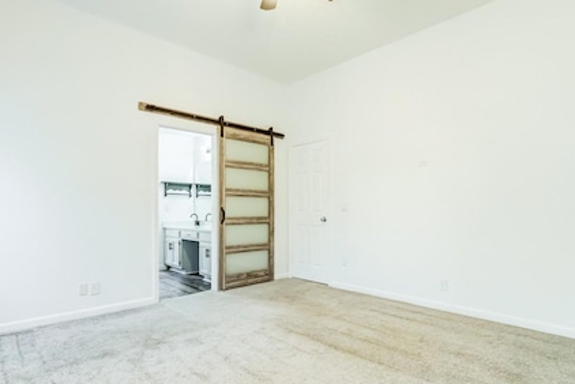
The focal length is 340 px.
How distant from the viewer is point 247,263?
539cm

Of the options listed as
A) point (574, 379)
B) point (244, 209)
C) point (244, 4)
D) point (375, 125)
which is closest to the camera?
point (574, 379)

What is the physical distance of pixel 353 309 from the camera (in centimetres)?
388

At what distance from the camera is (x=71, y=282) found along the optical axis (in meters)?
3.83

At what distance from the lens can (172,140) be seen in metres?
7.48

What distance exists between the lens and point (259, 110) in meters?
5.60

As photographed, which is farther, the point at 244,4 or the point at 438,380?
the point at 244,4

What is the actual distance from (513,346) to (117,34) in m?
5.20

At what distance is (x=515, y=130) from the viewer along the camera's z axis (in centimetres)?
318

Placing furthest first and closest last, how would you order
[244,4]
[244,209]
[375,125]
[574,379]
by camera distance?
[244,209] > [375,125] > [244,4] > [574,379]

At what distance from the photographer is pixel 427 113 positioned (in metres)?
3.94

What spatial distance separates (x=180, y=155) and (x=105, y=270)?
12.7 feet

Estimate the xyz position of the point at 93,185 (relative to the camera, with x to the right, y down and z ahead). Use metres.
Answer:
(-2.11, -0.08, 3.99)

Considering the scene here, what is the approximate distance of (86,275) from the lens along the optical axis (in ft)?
12.9

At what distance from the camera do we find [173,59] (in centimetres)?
463

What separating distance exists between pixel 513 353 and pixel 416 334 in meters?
0.78

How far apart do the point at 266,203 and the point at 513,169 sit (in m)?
3.60

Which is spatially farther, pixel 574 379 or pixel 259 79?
pixel 259 79

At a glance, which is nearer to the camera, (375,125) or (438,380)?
(438,380)

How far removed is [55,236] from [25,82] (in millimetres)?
1567

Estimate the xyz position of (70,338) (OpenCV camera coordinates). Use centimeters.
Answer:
(-190, 129, 327)

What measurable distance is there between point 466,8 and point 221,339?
4.19 meters

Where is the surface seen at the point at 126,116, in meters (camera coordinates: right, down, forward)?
(-1.88, -0.91, 4.23)
